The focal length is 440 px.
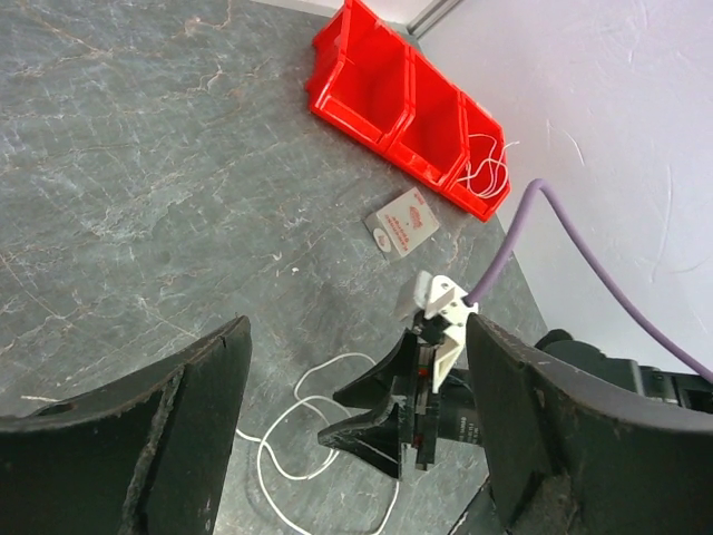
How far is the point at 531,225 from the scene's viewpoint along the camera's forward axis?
849 mm

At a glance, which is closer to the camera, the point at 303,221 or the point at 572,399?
the point at 572,399

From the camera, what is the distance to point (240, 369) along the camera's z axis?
0.134m

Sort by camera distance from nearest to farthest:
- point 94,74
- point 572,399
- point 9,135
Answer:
point 572,399 → point 9,135 → point 94,74

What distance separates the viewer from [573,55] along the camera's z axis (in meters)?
0.729

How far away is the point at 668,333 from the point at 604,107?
402mm

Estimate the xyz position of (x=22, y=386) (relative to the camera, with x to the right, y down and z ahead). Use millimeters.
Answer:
(-230, 79, 292)

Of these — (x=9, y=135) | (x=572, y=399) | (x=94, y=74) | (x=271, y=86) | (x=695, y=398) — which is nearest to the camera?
(x=572, y=399)

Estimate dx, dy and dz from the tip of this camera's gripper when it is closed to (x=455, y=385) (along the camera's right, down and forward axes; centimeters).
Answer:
(7.3, 7.0, 18.6)

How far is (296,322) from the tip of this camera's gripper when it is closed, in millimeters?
315

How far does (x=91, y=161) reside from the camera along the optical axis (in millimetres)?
366

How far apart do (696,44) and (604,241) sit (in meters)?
0.318

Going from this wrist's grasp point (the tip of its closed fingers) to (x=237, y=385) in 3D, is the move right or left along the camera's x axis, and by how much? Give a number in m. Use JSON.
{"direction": "left", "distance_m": 0.036}

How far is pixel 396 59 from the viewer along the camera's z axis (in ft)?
2.101

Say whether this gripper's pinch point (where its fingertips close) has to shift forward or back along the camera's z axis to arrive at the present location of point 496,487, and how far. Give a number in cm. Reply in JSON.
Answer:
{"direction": "back", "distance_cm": 3.4}

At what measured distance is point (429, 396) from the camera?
1.020 feet

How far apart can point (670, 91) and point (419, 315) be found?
25.39 inches

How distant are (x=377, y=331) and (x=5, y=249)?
361 mm

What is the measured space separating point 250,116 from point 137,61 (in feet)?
0.400

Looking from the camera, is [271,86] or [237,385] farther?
[271,86]

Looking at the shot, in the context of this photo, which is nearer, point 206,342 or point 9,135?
point 206,342

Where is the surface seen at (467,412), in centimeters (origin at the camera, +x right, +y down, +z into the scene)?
(7.7, 10.8, 32.4)

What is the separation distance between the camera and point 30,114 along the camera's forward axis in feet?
1.136

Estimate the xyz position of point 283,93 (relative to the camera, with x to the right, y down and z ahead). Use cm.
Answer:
(-10.1, -22.0, 54.7)

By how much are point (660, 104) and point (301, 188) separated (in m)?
0.581

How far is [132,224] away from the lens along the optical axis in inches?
14.69

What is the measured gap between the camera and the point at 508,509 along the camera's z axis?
0.350 feet
